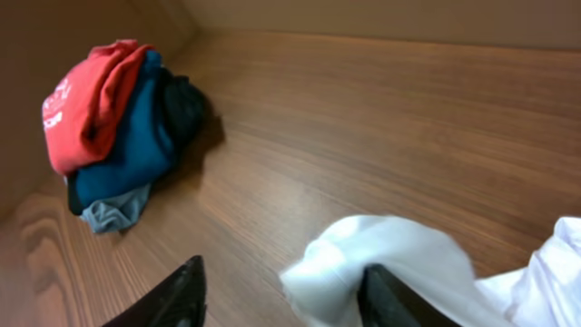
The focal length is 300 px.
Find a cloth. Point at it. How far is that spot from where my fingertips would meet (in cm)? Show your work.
Where the fingertips would meet: at (287, 270), depth: about 9.5 cm
Cloth: at (83, 107), depth: about 40.4 cm
Forward = object depth - fingertip depth = 40.4 - 9.5 = 30.9 cm
Right of the fingertips: about -28.2 cm
Down from the fingertips: about -11.1 cm
Distance = sqrt(forward^2 + right^2 + down^2) = sqrt(30.9^2 + (-28.2)^2 + (-11.1)^2) = 43.3 cm
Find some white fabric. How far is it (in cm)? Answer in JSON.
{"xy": [527, 298], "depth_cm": 22.0}
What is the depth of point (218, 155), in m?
0.473
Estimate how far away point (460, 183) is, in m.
0.293
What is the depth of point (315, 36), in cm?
55.5
